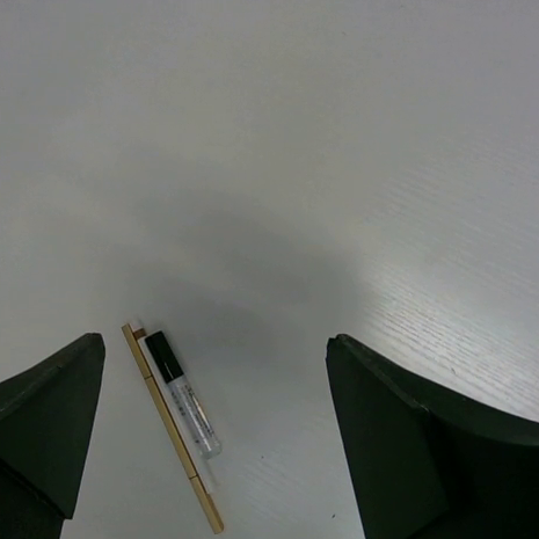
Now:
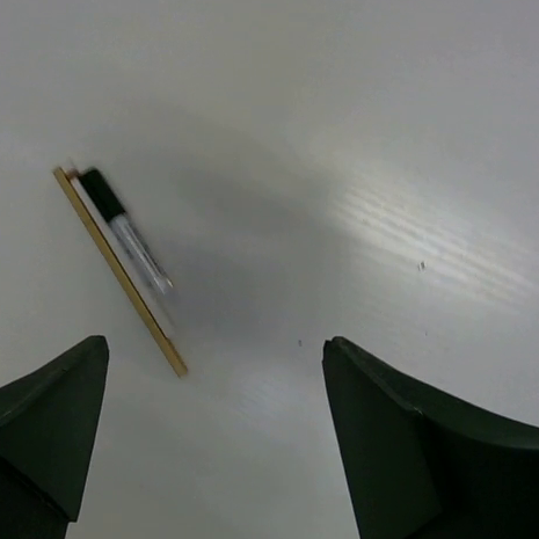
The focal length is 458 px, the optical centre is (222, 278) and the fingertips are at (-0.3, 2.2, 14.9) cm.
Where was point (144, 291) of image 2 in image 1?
[191, 446]
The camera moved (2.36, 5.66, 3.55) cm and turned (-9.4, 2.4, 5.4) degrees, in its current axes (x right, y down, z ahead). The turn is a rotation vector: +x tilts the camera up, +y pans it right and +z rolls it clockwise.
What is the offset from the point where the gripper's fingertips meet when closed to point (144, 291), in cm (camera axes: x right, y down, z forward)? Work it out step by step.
Same point in image 1: (191, 446)
Lens distortion: small
With the camera's turn undone = (191, 446) rotated by (9.4, -2.4, -5.4) degrees = (185, 368)
Disparity in y = 368 − 291 = 77 px
Pixels from centre = 368 − 278 = 90 px
Depth = (focal length × move down − pixels from centre × move ahead) ÷ disparity = (458 × 5.66 − 90 × 3.55) ÷ 77 = (2592.28 − 319.5) ÷ 77 = 2272.78 ÷ 77 = 29.5 cm
Right of the camera = (x − centre x) × depth ÷ focal length = (144 − 222) × 29.5 ÷ 458 = -5.0 cm
Down from the camera = (y − centre y) × depth ÷ focal length = (291 − 278) × 29.5 ÷ 458 = 0.8 cm
From the fingertips = (right, down, depth) − fingertips = (-5.0, 0.8, 29.5) − (-0.3, 2.2, 14.9) = (-4.7, -1.4, 14.6) cm
Between the fingers? no
